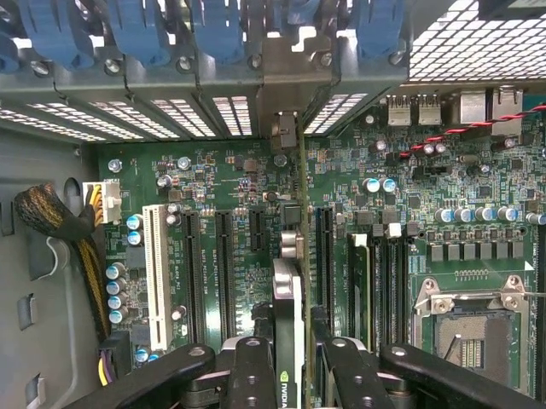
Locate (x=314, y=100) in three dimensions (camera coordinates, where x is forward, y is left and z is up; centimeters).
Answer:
(11.8, -1.5, 3.8)

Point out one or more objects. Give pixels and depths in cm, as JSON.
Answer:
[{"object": "gpu", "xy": [288, 297], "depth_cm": 13.0}, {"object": "motherboard", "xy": [229, 171], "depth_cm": 20.5}]

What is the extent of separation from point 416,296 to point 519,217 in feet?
0.273

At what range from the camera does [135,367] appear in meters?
0.205

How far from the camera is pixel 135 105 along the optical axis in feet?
0.375

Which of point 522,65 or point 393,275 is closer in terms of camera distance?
point 522,65

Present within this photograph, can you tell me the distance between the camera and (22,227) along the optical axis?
0.482ft

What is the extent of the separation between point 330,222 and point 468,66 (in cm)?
10.5

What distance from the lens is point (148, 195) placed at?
0.670 feet

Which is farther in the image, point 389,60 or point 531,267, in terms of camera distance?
point 531,267

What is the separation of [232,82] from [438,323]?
0.198m

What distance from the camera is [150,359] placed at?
0.671 ft

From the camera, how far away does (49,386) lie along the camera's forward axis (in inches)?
6.34

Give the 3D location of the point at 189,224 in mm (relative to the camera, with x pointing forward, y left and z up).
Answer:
(203, 50, -10)

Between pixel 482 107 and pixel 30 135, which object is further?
pixel 482 107

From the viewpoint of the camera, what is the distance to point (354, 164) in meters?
0.207

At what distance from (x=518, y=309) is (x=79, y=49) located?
266 mm

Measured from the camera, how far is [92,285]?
0.636ft
